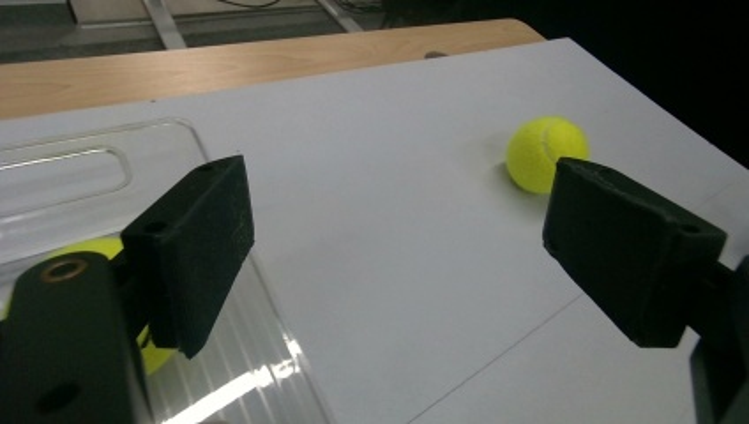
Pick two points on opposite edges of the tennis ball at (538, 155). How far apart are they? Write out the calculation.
Physical size ≈ 6.6 cm
Endpoints: (513, 179), (574, 123)
Size in pixels = √((574 − 513)² + (179 − 123)²) = 83 px
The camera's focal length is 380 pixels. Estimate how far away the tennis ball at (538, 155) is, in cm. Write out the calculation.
Depth = focal length × physical size ÷ size in pixels = 380 × 6.6 ÷ 83 = 30.2 cm
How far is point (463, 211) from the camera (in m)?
0.315
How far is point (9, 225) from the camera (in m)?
0.221
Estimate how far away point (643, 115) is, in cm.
50.6
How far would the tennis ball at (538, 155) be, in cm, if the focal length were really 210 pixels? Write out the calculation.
Depth = focal length × physical size ÷ size in pixels = 210 × 6.6 ÷ 83 = 16.7 cm
